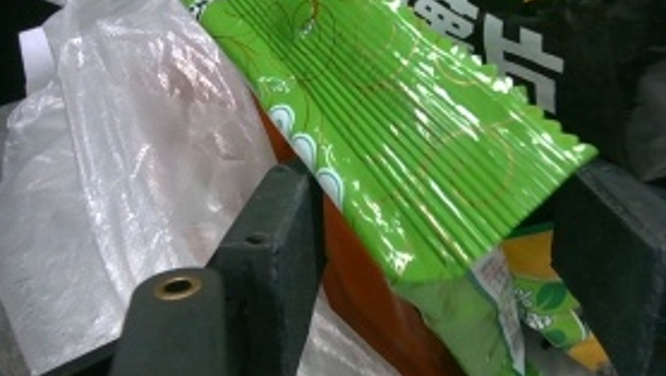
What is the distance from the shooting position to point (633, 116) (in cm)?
9.7

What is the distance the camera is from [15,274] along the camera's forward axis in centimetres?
16.9

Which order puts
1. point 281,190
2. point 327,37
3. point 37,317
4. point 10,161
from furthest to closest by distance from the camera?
point 10,161, point 37,317, point 327,37, point 281,190

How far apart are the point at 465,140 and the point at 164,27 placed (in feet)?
0.552

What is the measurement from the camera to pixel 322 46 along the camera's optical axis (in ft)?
0.354

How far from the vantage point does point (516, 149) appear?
71 mm

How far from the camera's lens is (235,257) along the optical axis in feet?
0.234

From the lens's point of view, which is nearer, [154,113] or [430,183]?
[430,183]

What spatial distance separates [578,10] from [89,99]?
157mm

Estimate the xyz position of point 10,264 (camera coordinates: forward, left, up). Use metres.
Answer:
(0.174, 0.098, -0.023)

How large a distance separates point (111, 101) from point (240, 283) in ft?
0.441

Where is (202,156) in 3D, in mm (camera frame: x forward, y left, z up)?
(173, 41, 10)

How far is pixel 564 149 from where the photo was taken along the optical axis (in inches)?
2.74

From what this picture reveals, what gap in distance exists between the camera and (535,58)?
0.104 meters

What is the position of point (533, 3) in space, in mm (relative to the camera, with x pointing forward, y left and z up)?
(98, -40, 37)

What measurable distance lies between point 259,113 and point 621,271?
139 mm

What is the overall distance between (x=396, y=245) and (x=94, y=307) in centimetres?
10.3

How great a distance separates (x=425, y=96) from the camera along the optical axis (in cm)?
7.8

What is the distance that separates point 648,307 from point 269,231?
0.174 ft

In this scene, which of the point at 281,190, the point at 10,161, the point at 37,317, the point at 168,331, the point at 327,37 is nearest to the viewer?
the point at 168,331

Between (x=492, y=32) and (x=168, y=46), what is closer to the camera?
(x=492, y=32)

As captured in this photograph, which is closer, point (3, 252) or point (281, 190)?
point (281, 190)

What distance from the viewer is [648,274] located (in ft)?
0.218
